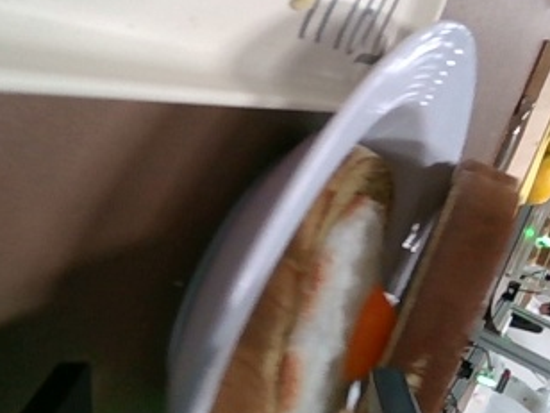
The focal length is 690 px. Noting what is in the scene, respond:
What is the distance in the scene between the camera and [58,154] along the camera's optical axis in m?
0.133

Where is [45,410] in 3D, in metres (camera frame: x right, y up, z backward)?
(-0.044, -0.039, -0.136)

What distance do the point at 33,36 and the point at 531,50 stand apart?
0.606m

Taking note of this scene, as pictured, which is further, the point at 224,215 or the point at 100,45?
the point at 224,215

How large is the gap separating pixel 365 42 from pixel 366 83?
0.079 m

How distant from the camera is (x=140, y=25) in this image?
0.134m

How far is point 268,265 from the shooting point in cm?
16.5

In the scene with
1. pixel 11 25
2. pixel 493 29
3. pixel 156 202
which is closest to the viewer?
pixel 11 25

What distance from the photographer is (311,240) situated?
0.652 ft

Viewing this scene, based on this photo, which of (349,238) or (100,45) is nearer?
(100,45)

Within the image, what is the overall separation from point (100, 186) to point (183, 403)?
56mm

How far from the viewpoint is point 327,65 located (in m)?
0.225

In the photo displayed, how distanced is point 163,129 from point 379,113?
0.229ft

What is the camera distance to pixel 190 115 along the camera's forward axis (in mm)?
168

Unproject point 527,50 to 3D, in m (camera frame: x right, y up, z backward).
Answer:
(0.228, 0.140, -0.615)

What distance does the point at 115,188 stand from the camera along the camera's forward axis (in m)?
0.154

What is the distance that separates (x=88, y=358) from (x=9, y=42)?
0.305ft

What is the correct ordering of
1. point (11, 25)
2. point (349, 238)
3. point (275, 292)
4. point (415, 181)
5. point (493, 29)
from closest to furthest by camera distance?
point (11, 25) → point (275, 292) → point (349, 238) → point (415, 181) → point (493, 29)

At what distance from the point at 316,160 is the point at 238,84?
2.7 cm

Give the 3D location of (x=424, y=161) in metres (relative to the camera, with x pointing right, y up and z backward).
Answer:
(0.061, 0.019, -0.282)

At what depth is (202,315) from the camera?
0.171m

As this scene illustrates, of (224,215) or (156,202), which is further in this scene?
(224,215)

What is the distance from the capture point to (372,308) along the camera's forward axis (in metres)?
0.230
